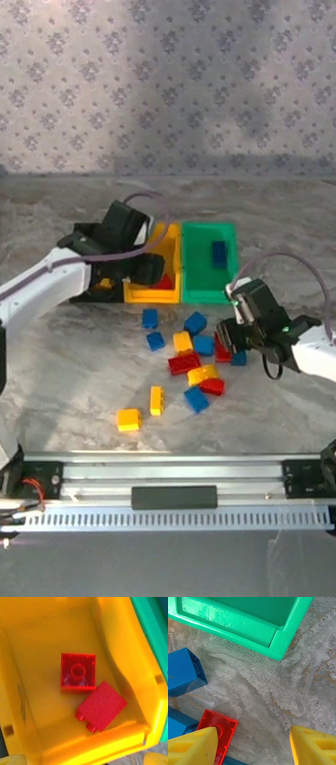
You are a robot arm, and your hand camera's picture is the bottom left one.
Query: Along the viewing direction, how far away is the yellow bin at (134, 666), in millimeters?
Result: Its depth is about 166 millimeters.
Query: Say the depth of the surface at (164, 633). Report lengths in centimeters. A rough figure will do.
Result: Depth: 24 centimeters.
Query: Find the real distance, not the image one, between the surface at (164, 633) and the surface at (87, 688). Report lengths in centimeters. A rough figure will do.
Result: Best guess: 13 centimeters.
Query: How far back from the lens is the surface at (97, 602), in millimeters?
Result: I'd say 200 millimeters.
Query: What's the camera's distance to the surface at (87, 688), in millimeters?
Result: It's about 180 millimeters away.
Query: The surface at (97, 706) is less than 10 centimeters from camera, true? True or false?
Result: False
